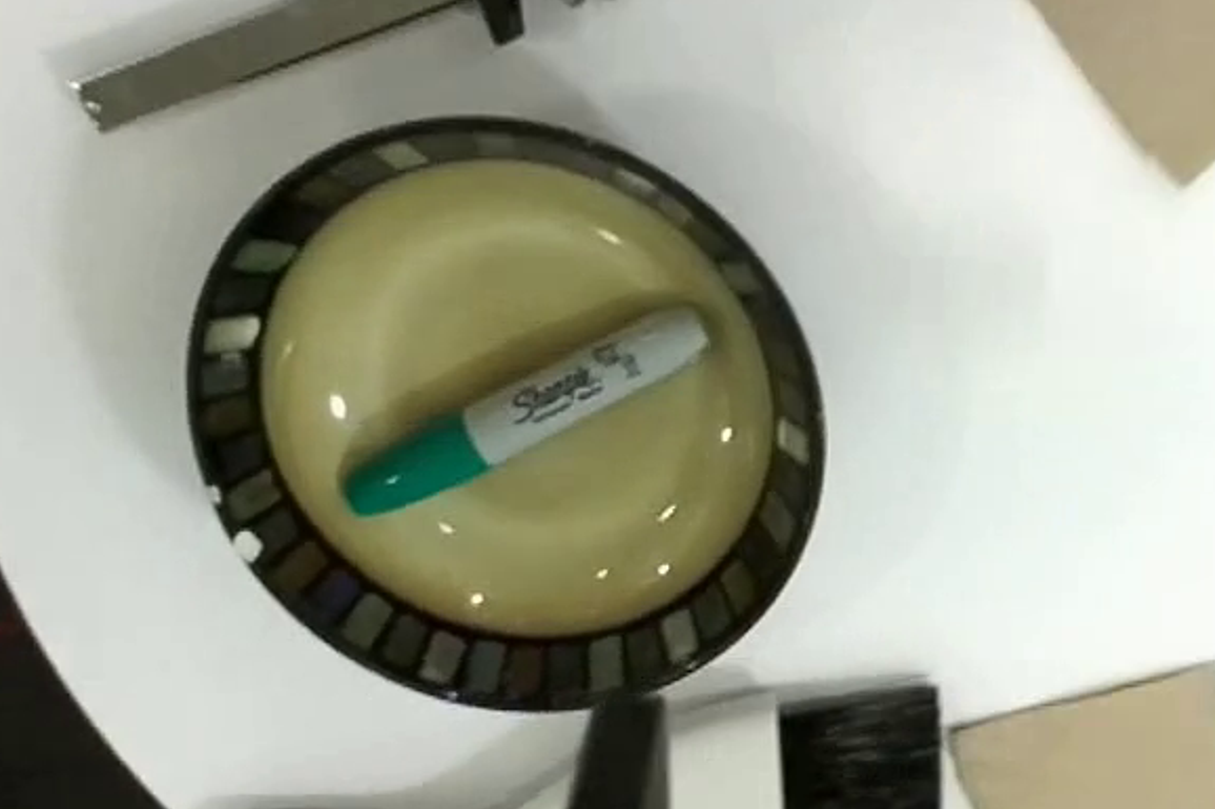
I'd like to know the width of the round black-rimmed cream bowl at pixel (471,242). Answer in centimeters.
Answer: Just about 20.1 centimeters.
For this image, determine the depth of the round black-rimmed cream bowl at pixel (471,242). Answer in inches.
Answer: Estimated at 19.6 inches.
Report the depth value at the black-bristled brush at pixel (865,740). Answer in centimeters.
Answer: Roughly 60.3 centimeters from the viewpoint.
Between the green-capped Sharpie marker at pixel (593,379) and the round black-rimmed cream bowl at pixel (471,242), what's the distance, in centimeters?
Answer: I get 5.8 centimeters.
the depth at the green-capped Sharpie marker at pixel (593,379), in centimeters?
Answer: 50.9 centimeters or so.
